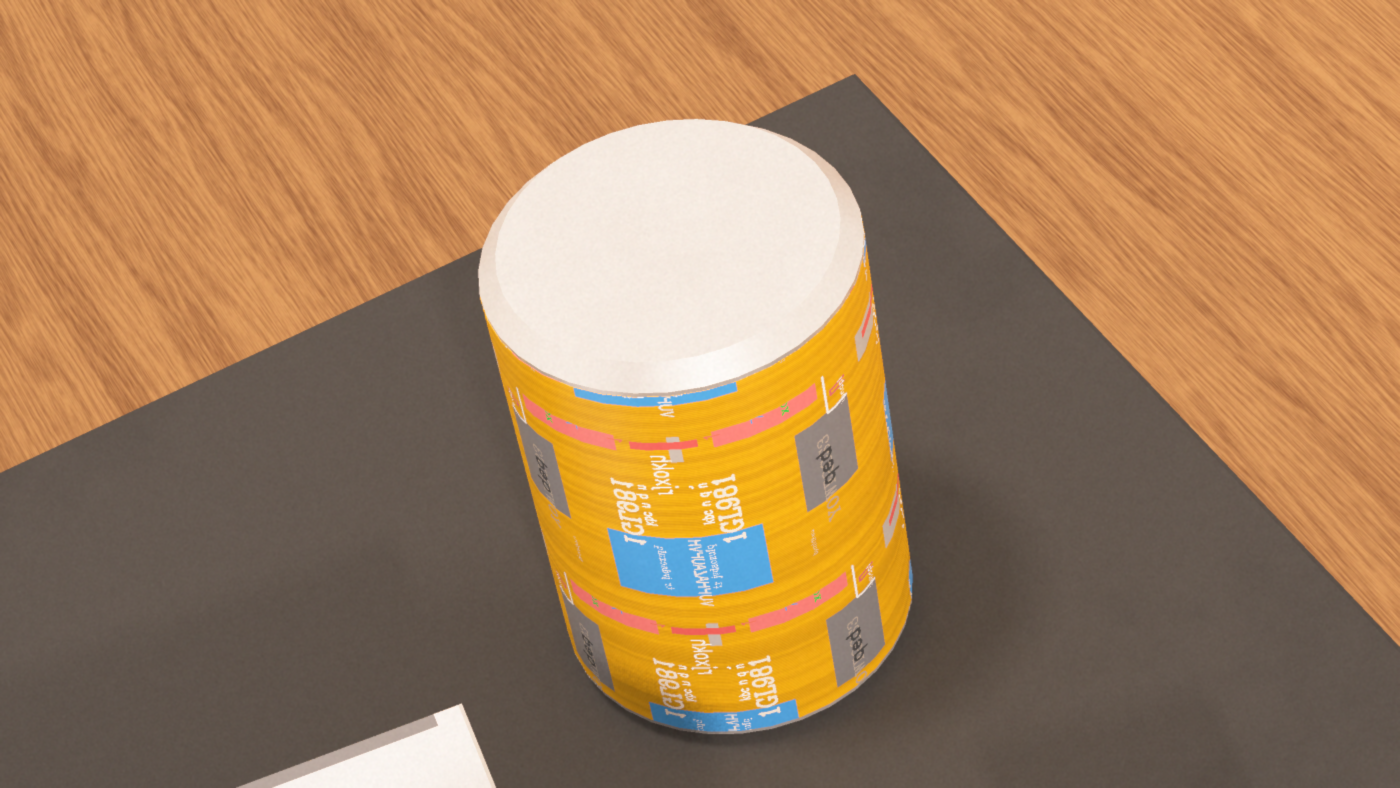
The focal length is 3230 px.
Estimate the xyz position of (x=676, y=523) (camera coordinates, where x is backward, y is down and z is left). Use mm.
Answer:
(-615, 25, 4)

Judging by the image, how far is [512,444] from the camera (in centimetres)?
73.3

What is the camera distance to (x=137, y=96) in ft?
7.603

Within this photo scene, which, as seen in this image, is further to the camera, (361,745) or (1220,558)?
(1220,558)

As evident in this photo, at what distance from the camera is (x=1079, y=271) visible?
206.5 centimetres

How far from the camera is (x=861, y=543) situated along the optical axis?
0.641 m

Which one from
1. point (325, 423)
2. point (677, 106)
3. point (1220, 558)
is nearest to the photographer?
point (1220, 558)

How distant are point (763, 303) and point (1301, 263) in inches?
58.84

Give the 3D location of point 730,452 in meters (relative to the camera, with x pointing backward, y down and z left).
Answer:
(-0.602, 0.011, -0.006)

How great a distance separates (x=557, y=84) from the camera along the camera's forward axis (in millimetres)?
2263

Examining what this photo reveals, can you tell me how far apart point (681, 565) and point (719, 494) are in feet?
0.071

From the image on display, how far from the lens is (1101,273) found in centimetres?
206.1

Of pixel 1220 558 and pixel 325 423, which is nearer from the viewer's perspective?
pixel 1220 558

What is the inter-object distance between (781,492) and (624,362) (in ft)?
0.148

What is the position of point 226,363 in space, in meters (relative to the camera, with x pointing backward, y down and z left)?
(-2.115, -0.020, 0.310)

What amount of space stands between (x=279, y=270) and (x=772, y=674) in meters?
1.555

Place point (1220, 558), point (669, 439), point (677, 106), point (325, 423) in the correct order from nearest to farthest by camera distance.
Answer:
1. point (669, 439)
2. point (1220, 558)
3. point (325, 423)
4. point (677, 106)

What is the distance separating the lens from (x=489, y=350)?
0.755m

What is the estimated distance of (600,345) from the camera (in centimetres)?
59.4

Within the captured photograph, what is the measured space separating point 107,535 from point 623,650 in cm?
14.3

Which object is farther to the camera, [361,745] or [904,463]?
[904,463]

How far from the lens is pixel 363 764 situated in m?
0.629

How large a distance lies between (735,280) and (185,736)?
172 mm
